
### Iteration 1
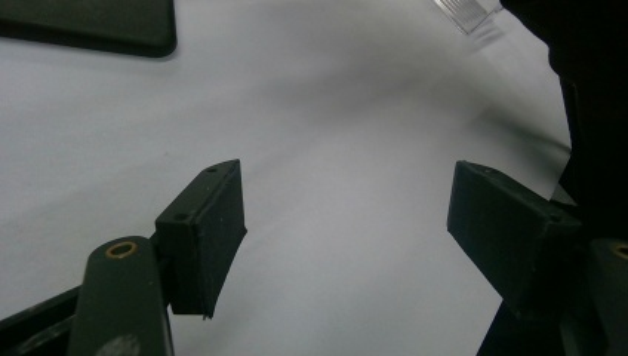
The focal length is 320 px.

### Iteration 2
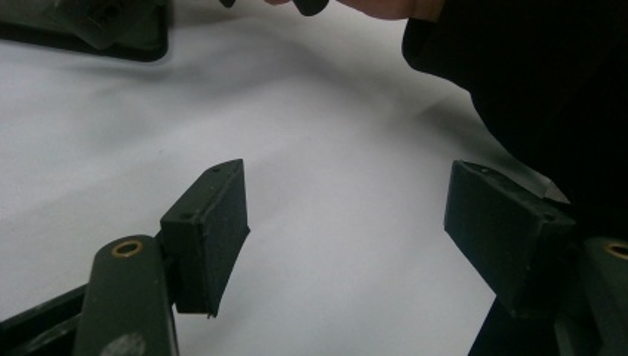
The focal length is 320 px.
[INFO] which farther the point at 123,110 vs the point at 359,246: the point at 359,246
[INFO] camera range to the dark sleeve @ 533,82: 20.4 cm
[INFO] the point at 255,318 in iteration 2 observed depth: 14.4 cm
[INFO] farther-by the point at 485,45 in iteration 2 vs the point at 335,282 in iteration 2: 3.3 cm
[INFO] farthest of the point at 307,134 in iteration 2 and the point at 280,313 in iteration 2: the point at 307,134 in iteration 2
